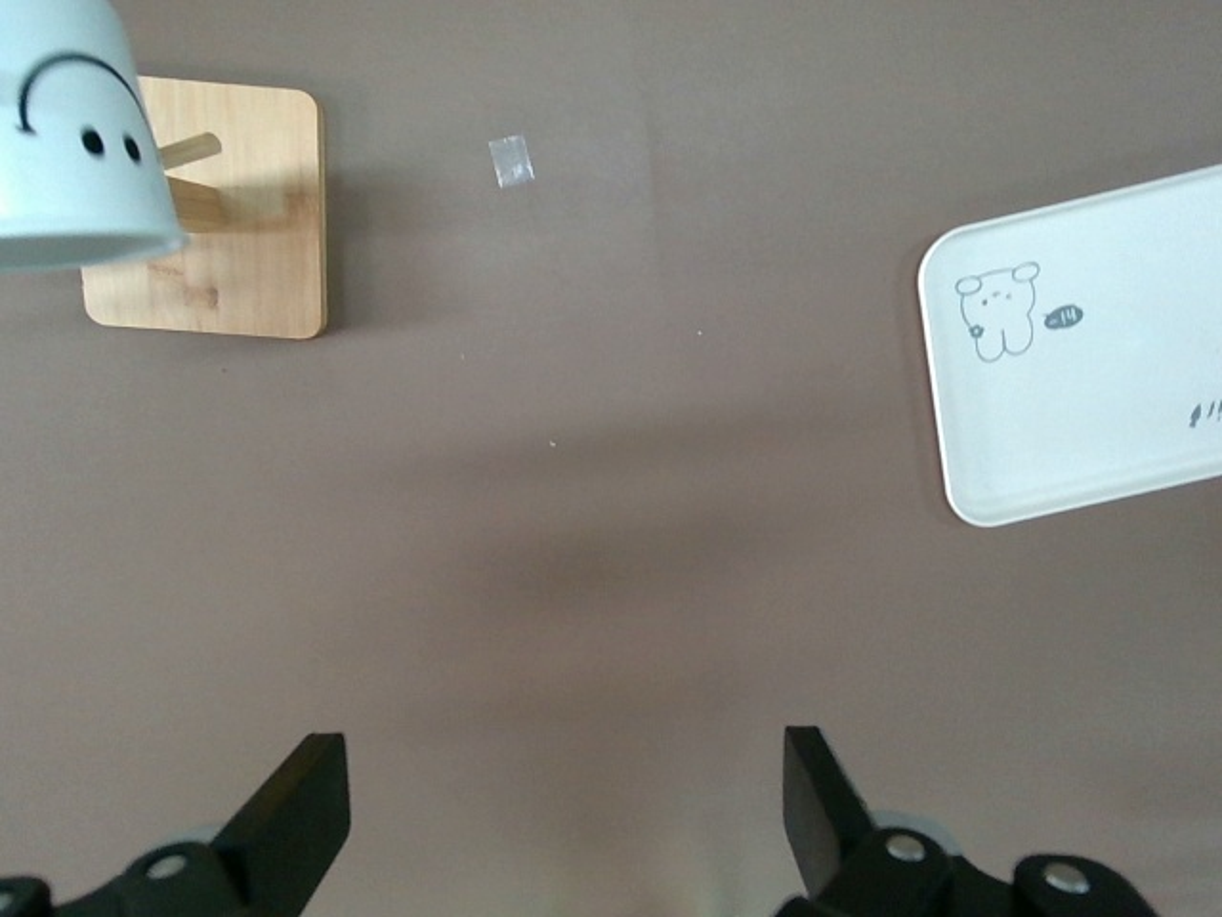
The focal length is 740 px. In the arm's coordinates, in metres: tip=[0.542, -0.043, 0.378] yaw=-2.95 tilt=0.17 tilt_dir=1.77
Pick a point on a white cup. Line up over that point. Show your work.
White cup: pixel (83, 180)
Going straight down, the gripper lands at: (601, 418)
Offset right in the picture ≈ -0.158 m
Offset up in the picture ≈ 0.135 m
Picture right, in the arm's axes = (cos(yaw), sin(yaw)) = (cos(-2.95), sin(-2.95)) = (-0.982, -0.190)
Picture up, in the arm's axes = (-sin(yaw), cos(yaw)) = (0.190, -0.982)
Move = offset right × picture right + offset up × picture up = -0.158 × (-0.982, -0.190) + 0.135 × (0.190, -0.982) = (0.181, -0.103) m
Target = tip + move = (0.542, -0.043) + (0.181, -0.103) = (0.723, -0.146) m
Distance to move = √(0.181² + (-0.103)²) = 0.208 m
Lined up before moving (within 0.02 m)? 0.208 ≥ 0.02, so no
